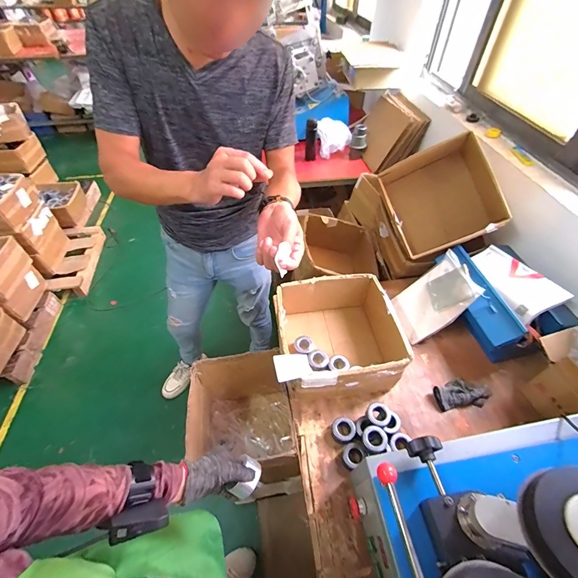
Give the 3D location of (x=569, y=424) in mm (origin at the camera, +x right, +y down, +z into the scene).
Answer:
(555, 269, 616)

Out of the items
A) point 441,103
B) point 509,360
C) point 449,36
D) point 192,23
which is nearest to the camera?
point 192,23

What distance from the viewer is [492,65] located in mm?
1209

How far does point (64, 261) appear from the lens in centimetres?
199.4

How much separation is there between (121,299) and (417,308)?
5.654 ft

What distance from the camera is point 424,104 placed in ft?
4.51

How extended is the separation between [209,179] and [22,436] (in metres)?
1.67

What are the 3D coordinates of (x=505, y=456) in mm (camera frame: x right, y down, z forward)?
(418, 324, 601)

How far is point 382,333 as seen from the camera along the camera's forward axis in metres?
0.89

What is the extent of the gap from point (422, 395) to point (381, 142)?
1269mm

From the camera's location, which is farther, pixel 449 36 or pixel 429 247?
pixel 449 36

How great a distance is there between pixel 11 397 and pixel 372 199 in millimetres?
2030

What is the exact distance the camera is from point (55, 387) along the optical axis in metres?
1.58

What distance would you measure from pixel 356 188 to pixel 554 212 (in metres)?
0.83

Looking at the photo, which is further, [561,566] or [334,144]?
[334,144]

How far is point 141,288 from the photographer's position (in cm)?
197.1

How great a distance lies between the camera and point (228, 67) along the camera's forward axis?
0.62m

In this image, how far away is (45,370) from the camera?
1.62 m

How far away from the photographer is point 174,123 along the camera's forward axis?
0.66 meters

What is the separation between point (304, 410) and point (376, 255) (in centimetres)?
74.5

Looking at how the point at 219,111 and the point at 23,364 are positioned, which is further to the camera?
the point at 23,364

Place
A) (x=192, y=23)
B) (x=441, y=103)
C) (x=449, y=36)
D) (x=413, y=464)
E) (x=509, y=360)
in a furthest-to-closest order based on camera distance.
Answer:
(x=449, y=36) > (x=441, y=103) > (x=509, y=360) > (x=413, y=464) > (x=192, y=23)

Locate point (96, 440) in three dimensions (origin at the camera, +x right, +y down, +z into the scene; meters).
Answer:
(-0.867, 0.683, 1.402)
